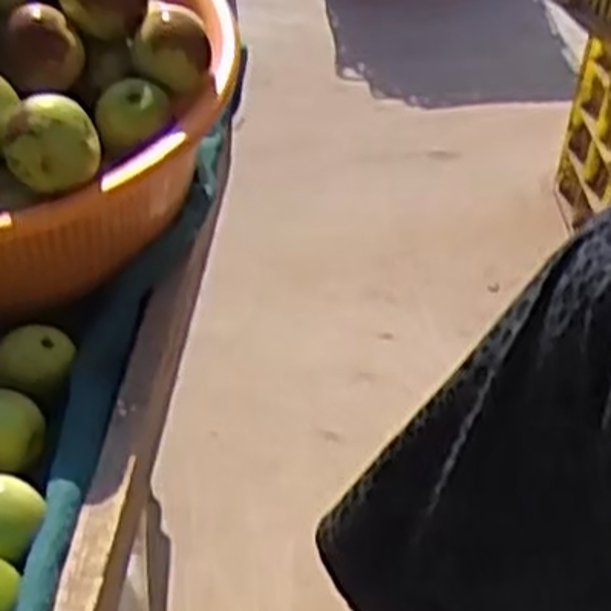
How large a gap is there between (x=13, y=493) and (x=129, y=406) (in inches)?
2.98

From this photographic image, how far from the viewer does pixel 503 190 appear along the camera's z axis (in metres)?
1.521

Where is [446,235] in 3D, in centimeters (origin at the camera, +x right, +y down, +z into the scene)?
(17.7, -8.7, 141.0)

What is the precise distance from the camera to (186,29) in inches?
19.62

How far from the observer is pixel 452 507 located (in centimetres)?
52.0

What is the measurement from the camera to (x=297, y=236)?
4.610 ft

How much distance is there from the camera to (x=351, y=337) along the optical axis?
1165 millimetres

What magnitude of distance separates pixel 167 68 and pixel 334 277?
829 millimetres

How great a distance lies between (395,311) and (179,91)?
2.463 ft

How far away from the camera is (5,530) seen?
1.277ft

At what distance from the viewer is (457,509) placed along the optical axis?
51.9cm

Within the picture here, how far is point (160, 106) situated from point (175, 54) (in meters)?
0.024

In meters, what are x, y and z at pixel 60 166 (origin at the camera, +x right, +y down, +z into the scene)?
(-0.098, -0.055, 0.446)

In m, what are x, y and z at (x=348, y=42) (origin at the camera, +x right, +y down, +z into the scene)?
(0.069, -0.426, 1.851)

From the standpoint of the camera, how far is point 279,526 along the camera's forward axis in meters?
0.940

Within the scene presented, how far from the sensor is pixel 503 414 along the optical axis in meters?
0.490
